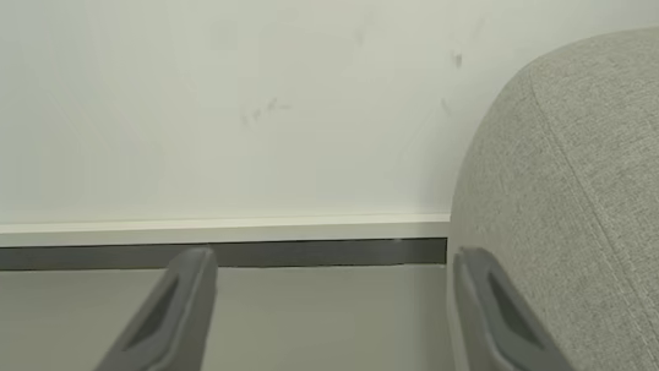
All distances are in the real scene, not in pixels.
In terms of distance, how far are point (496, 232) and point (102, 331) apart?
492 millimetres

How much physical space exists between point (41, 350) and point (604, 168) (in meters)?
0.609

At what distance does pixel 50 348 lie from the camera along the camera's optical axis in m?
0.649

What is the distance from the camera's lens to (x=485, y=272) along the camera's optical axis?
9.8 cm

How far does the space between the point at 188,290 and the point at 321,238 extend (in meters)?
0.566

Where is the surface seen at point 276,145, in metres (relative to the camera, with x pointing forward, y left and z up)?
(0.616, 0.053, 0.041)

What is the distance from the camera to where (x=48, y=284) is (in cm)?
73.0

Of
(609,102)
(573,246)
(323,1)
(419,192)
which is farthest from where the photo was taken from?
(419,192)

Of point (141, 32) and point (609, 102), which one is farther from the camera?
point (141, 32)

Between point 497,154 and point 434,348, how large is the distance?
28.9 centimetres

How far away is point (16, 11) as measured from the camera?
0.558 m

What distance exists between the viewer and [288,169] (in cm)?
63.0

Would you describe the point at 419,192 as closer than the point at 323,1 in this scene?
No

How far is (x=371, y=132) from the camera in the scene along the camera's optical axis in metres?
0.600

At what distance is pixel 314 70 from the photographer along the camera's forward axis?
56.8 centimetres

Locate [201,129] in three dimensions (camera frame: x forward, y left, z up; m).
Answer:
(0.611, 0.127, 0.056)

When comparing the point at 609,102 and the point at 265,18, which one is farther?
the point at 265,18

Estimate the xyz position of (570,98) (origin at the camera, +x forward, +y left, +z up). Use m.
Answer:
(0.338, -0.137, 0.050)

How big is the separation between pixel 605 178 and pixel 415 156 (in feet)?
1.109

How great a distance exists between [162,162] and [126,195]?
6.5 cm

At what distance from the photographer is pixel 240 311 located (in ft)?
2.199

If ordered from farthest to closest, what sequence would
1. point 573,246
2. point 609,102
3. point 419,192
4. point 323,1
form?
1. point 419,192
2. point 323,1
3. point 609,102
4. point 573,246

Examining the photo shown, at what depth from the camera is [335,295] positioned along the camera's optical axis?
2.208 feet
